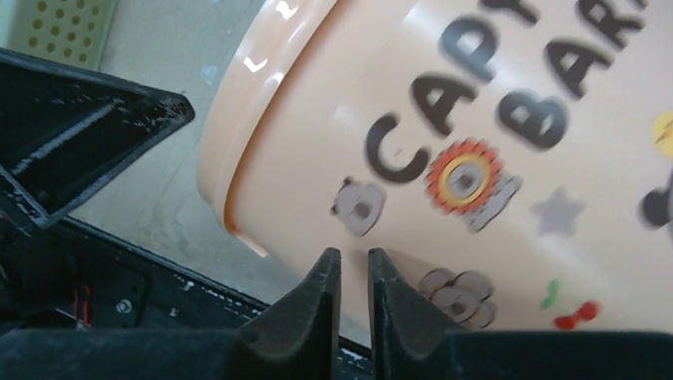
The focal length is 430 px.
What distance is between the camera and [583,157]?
10.8 centimetres

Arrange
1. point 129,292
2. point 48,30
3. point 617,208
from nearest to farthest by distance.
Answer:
point 617,208 → point 48,30 → point 129,292

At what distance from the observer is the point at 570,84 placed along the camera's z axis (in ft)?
0.354

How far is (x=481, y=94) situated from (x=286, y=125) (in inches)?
2.18

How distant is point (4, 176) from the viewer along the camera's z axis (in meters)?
0.157

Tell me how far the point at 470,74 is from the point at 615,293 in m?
0.070

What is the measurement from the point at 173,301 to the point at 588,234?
1.283ft

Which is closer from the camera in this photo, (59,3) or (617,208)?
(617,208)

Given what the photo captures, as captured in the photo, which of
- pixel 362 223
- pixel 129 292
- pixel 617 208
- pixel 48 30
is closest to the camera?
pixel 617 208

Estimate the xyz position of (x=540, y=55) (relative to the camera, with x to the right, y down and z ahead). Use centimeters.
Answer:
(5.2, -3.4, 10.9)

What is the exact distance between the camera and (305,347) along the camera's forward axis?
2.61 inches

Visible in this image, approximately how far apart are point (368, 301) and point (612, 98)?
0.090 meters

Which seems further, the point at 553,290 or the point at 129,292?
the point at 129,292

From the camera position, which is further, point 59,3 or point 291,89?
point 59,3

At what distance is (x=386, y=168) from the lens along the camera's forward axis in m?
0.123

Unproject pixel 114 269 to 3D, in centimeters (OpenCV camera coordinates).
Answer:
(-21.5, 7.8, 42.3)

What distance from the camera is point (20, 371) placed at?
0.034m

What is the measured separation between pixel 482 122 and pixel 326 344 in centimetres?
6.9

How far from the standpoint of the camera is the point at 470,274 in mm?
122

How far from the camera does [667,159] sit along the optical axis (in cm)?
10.5

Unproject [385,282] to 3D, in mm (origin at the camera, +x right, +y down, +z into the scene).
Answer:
(12, 23, 107)

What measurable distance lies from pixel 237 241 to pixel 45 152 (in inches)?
9.38

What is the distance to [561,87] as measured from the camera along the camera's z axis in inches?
4.26
